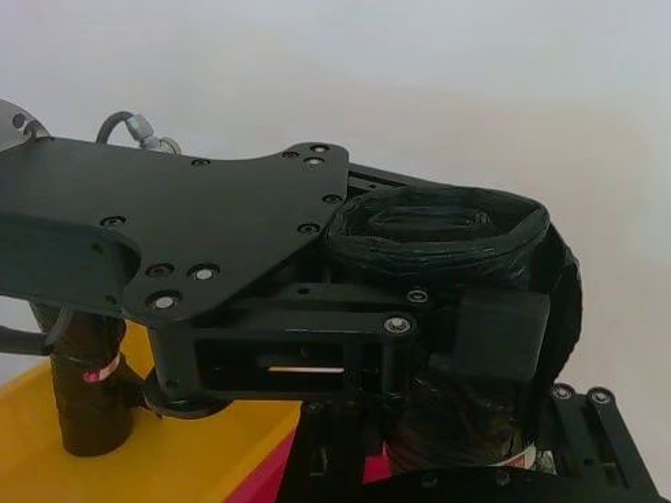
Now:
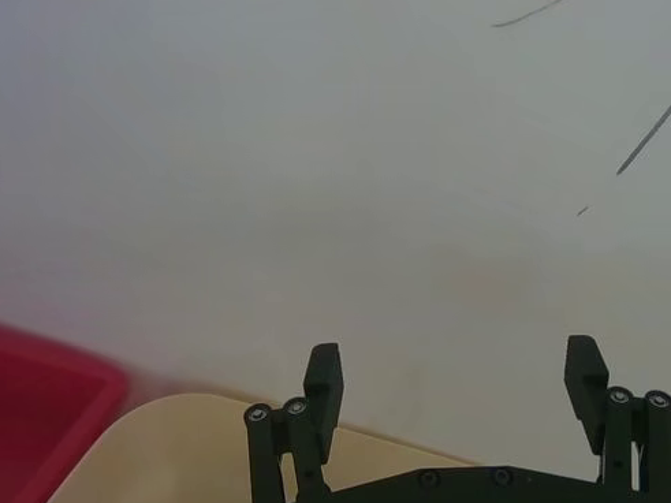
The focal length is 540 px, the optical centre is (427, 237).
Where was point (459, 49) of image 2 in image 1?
out of view
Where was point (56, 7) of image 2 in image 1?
[596, 210]
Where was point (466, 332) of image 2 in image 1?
out of view
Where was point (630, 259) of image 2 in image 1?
out of view
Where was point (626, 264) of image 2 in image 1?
out of view
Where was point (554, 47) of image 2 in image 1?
out of view
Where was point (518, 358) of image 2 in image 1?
out of view
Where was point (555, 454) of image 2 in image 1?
out of view
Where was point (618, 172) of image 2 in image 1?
out of view
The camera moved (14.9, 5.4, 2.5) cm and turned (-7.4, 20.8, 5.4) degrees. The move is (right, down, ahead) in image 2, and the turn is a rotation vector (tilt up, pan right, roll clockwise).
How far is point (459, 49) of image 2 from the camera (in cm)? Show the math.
Same point in image 1: out of view, so can't triangulate
Depth by eye ≈ 22.5 cm
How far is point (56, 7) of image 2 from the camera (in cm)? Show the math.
Same point in image 1: (596, 210)
Lens distortion: small
Without the rotation = (596, 210) rotated by (7.4, -20.8, -5.4) degrees = (389, 135)
Parallax in x = 389 - 56 = 333 px
Pixels from centre = 389 - 427 = -38 px
Depth = (focal length · move right - pixels from centre · move ahead) / parallax = (540 · 14.9 - (-38) · 2.5) / 333 = (8046 - (-95)) / 333 = 8141 / 333 = 24.4 cm
